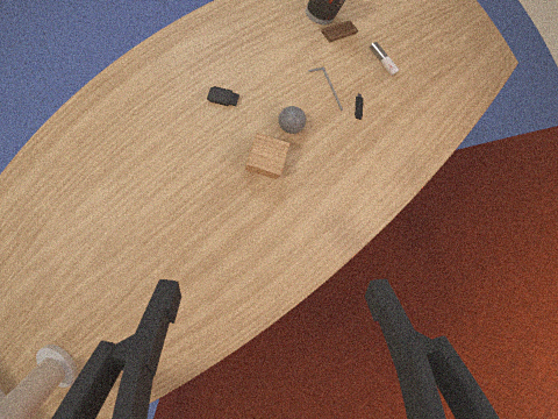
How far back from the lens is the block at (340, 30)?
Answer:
41.9 cm.
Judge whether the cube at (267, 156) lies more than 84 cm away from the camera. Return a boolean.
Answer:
False
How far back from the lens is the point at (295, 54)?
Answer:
41.6 cm.
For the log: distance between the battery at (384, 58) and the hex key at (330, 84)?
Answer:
13.3 cm.
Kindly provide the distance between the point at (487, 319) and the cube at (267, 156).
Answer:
50.3 cm.
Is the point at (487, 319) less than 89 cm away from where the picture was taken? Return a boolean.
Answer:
True
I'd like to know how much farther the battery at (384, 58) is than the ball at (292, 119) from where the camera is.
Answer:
6.1 cm.
